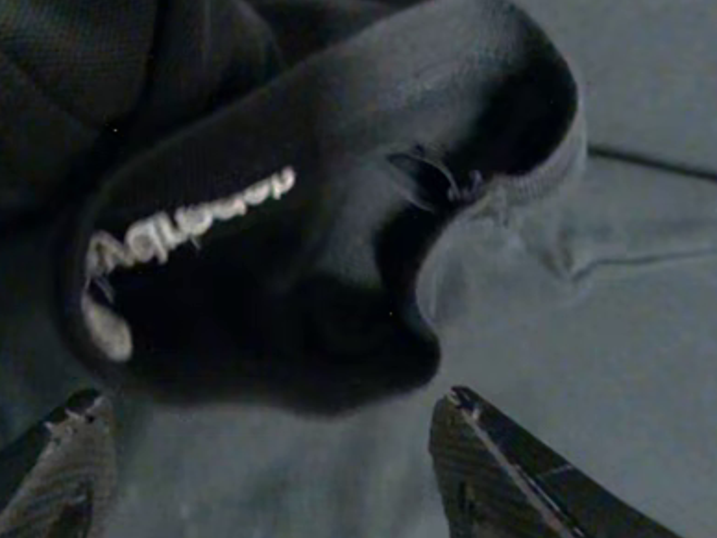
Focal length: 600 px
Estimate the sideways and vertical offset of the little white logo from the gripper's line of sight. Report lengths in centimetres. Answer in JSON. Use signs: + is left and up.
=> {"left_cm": 2.5, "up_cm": 0.9}
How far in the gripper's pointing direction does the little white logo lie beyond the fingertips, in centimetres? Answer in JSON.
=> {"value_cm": 4.6}
